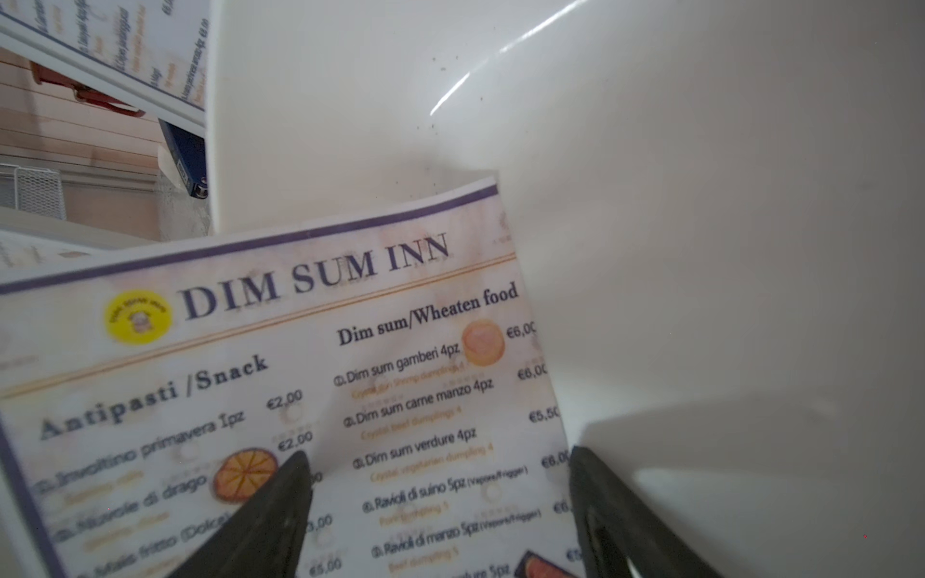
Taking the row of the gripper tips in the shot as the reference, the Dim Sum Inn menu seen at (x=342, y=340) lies above it.
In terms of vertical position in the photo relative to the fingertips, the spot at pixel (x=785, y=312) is further up.
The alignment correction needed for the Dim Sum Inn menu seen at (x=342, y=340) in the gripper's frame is 32 millimetres left and 29 millimetres up.
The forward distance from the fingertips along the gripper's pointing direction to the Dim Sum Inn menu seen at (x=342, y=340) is 19 millimetres.
